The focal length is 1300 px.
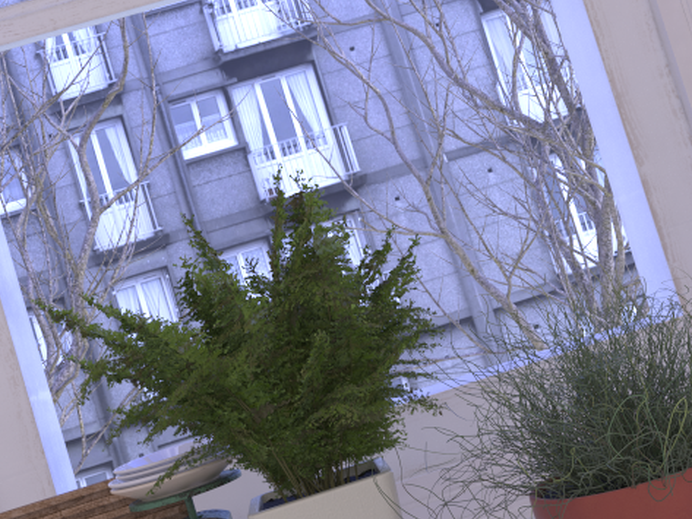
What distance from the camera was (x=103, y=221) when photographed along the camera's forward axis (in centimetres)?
532

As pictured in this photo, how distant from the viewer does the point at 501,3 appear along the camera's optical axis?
12.3 ft

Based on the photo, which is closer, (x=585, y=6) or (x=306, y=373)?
(x=306, y=373)

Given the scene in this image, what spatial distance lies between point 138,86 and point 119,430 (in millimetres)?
4043

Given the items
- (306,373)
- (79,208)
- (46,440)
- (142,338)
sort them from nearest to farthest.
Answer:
(306,373) → (142,338) → (46,440) → (79,208)

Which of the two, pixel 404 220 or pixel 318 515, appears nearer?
pixel 318 515

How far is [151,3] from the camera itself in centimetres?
215

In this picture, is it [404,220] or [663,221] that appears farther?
[404,220]

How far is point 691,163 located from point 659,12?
0.81 feet

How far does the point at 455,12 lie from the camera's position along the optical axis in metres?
5.44

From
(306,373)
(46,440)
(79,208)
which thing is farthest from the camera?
(79,208)

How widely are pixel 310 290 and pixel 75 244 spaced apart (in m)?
4.11

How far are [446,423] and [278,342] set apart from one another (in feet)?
2.31

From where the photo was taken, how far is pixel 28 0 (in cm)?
215

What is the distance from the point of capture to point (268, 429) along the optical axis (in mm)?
1422

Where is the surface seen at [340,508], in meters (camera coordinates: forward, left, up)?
(1.40, 0.01, -0.27)

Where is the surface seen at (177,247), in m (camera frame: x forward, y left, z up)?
(5.33, 0.69, 0.05)

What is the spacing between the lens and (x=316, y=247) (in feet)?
4.57

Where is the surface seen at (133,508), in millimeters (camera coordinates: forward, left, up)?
(1550, 250, -293)

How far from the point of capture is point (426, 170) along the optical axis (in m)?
5.40

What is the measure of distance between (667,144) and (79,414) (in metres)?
2.37

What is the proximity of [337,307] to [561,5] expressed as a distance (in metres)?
1.01

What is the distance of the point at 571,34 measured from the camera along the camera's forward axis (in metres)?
2.21
